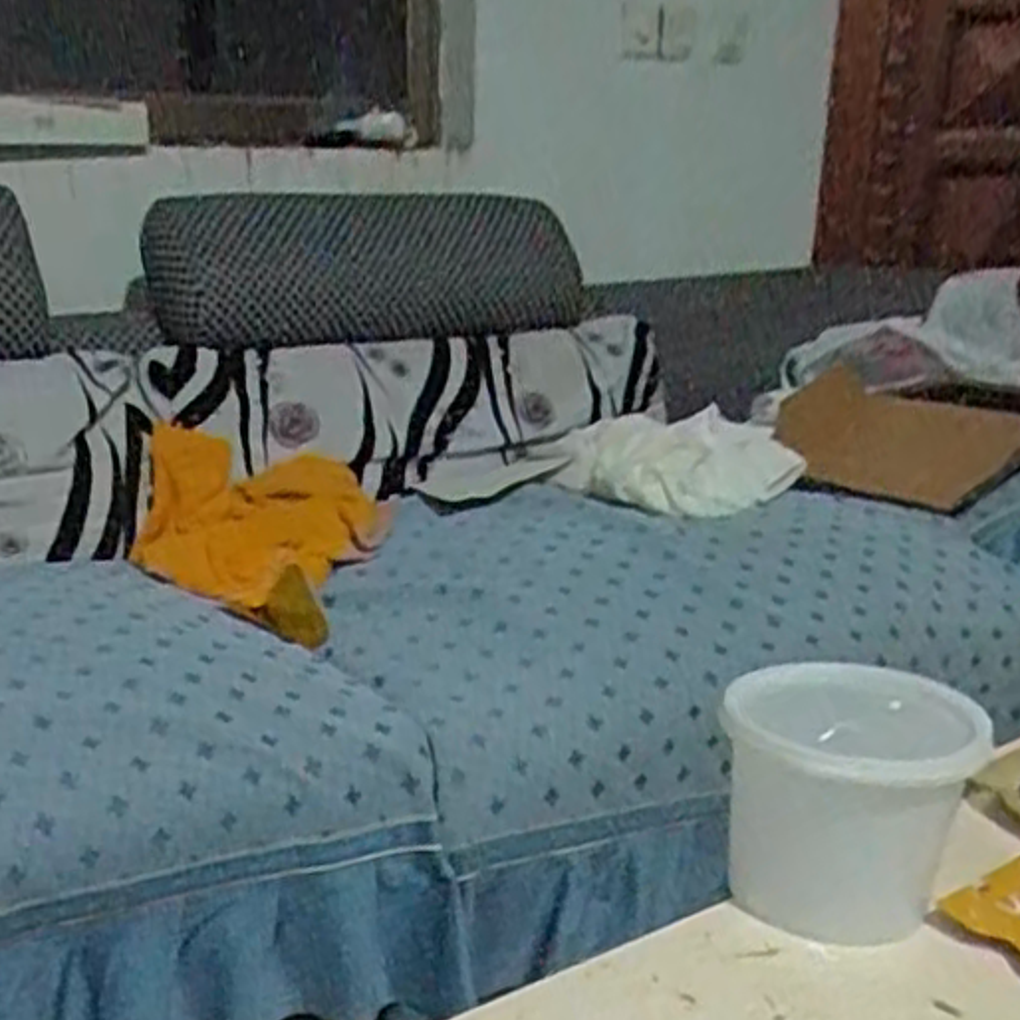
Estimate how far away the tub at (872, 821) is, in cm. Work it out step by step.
Opposite edges: (857, 663), (857, 946)
True size ≈ 15.3 cm
Apparent size = 946 - 663 = 283 px
Focal length ≈ 1160 px
Distance = focal length * true size / apparent size = 1160 * 15.3 / 283 = 62.7 cm
